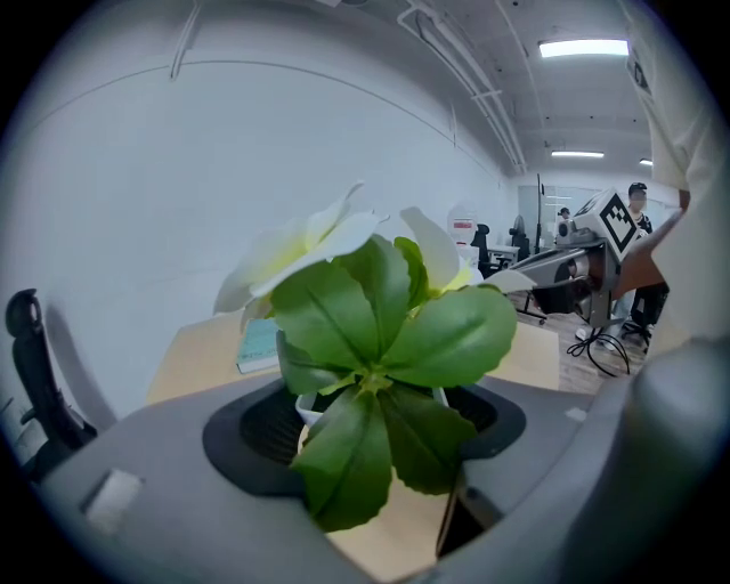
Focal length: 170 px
Question: Tell me the distance from the viewpoint to the surface at [210, 267]. Measure in cm. Number only.
Answer: 59.4

Question: Estimate how far the surface at [437, 191] lies from the surface at [445, 138] in the physical scene. Measure in cm. Number only.
Answer: 71.7

Question: Pick the nearer of the surface at [257, 343] and the surface at [445, 138].
Answer: surface at [257, 343]

